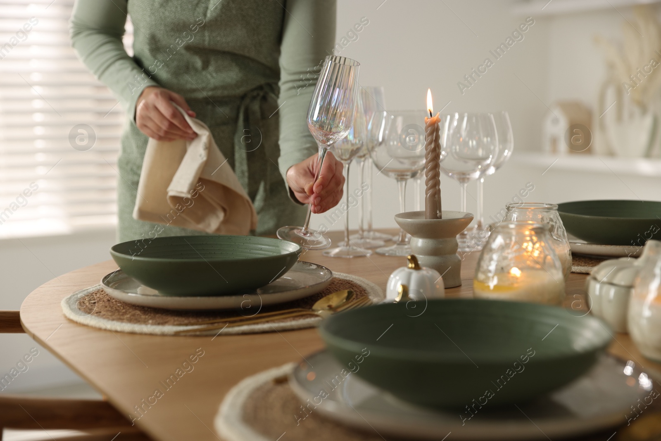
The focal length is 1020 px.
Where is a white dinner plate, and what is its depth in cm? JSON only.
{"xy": [260, 296], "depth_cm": 109.7}
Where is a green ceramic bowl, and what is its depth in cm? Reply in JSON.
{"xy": [466, 348], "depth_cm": 87.0}
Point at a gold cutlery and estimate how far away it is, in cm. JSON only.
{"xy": [316, 309], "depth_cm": 109.9}
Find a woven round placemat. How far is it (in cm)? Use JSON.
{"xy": [186, 320], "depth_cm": 107.1}
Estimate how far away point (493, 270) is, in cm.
104.3
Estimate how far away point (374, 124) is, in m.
1.53
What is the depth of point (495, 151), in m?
1.52
